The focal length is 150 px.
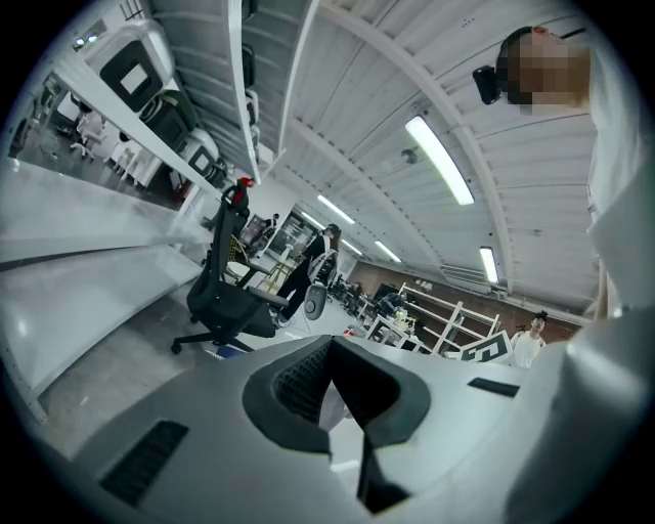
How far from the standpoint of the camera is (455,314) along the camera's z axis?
309.4cm

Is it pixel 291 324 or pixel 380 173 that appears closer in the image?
pixel 291 324

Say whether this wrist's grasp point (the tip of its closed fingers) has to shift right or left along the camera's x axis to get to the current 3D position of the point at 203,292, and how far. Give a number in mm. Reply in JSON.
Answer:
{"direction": "left", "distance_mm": 699}

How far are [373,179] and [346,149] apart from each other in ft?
2.507

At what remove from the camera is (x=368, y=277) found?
4741 mm

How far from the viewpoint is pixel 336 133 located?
83.98 inches

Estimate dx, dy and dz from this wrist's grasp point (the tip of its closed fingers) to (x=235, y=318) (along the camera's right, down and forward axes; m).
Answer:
(-0.552, 0.283, 0.672)

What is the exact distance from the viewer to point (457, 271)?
3409mm

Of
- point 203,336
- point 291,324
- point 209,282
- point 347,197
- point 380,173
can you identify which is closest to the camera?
point 209,282

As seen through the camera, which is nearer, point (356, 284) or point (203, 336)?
point (203, 336)

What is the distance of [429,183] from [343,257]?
3.091 metres

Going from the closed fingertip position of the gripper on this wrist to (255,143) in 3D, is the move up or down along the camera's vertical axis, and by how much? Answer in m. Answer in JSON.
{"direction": "up", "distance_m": 1.145}

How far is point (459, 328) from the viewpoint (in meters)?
3.008

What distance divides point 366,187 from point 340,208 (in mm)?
1332

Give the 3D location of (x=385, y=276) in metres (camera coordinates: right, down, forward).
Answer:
(1.711, 0.500, 4.625)

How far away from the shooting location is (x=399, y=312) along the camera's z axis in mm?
2787

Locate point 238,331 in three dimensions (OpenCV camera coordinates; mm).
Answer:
(-498, 386, 732)

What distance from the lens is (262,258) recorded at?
200.63 inches

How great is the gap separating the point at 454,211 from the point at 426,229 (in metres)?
1.044

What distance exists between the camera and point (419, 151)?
165.0 cm

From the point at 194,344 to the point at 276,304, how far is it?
778mm

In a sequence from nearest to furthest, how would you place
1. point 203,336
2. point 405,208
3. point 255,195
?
1. point 203,336
2. point 405,208
3. point 255,195

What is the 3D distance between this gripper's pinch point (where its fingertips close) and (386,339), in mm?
3531

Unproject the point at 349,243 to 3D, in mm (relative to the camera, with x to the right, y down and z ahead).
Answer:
(574, -526, 4531)

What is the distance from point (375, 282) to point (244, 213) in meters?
3.917

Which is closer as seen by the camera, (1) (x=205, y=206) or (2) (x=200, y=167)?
(2) (x=200, y=167)

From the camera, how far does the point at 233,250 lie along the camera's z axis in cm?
169.1
